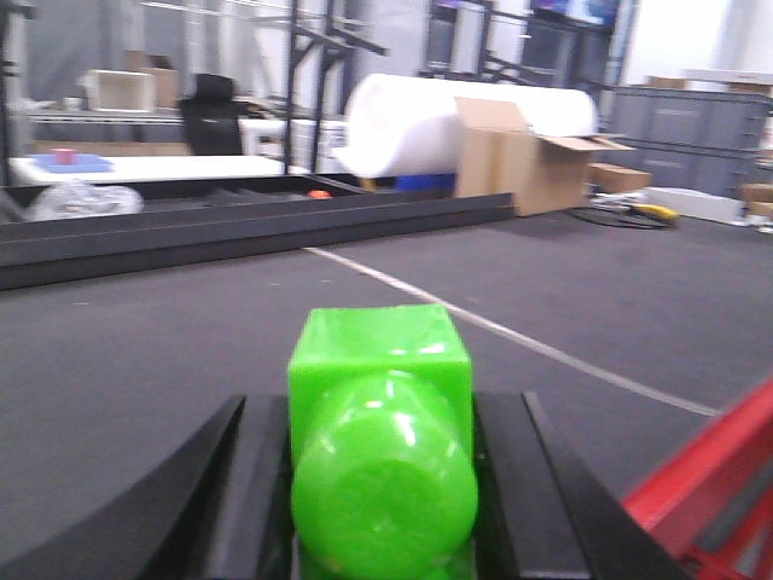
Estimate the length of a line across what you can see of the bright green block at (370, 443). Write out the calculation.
Physical span ~ 3.2 cm
Edge pixels: (291, 445), (473, 442)
Span in pixels = sqrt((473 - 291)**2 + (445 - 442)**2) = 182 px
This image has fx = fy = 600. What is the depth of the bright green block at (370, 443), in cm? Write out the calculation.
Depth = focal length * physical span / span in pixels = 600 * 3.2 / 182 = 10.5 cm
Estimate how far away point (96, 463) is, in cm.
57.0
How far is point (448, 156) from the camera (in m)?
2.112
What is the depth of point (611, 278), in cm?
128.1
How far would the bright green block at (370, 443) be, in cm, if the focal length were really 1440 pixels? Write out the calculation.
Depth = focal length * physical span / span in pixels = 1440 * 3.2 / 182 = 25.3 cm
